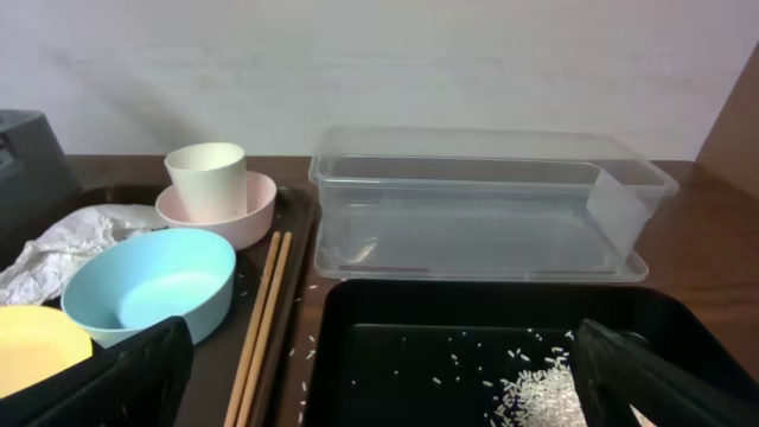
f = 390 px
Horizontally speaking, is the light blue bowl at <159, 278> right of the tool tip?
no

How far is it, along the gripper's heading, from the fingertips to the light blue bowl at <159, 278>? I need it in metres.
About 0.213 metres along the axis.

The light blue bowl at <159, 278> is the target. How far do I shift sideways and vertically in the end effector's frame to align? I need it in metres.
It's 0.195 metres left and 0.125 metres down.

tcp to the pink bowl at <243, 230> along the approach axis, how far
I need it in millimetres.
About 266 millimetres.

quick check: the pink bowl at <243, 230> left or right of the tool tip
Confirmed: left.

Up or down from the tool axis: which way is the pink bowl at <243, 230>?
You'd move down.

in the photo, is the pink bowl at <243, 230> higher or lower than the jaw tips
The pink bowl at <243, 230> is higher in the photo.

